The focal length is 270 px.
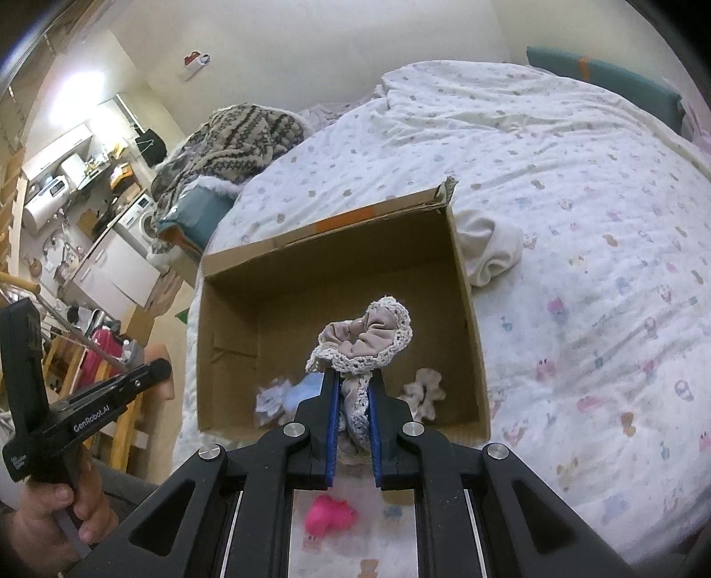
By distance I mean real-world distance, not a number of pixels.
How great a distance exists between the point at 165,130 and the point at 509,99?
11.480ft

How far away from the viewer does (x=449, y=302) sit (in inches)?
11.09

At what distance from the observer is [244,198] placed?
25.15 inches

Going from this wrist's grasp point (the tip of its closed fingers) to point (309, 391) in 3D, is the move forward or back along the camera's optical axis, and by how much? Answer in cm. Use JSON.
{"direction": "forward", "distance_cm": 12.2}

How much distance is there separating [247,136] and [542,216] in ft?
2.95

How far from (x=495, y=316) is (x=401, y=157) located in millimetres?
496

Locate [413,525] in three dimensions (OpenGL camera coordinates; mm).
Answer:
(54, -196, -185)

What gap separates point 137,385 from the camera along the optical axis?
0.16m

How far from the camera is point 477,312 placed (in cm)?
29.4

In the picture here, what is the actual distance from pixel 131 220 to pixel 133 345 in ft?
5.37

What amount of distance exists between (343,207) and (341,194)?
0.196 ft

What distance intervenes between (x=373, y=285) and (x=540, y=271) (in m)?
0.21

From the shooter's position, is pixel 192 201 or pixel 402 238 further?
pixel 192 201

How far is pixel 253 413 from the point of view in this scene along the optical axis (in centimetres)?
32.7

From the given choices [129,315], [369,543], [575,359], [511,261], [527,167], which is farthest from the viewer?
[129,315]

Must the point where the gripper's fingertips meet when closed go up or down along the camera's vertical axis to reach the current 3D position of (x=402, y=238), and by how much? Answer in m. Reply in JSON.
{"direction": "up", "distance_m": 0.102}

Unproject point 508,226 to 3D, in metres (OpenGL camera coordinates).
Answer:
(0.182, 0.096, -0.274)

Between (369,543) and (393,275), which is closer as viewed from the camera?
(369,543)

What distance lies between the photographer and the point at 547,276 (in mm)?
267

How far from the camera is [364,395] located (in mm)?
107

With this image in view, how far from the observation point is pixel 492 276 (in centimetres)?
29.9

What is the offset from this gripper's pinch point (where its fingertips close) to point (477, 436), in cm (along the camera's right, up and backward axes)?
(8.5, -5.3, -3.3)

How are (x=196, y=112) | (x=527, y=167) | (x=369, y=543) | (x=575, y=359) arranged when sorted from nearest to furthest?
(x=369, y=543), (x=575, y=359), (x=527, y=167), (x=196, y=112)

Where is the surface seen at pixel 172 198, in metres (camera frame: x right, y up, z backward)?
(-0.580, 0.354, -0.686)

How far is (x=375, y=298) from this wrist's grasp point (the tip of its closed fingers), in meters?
0.20

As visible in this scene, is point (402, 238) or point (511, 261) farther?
point (511, 261)

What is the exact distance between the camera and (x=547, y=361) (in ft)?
0.76
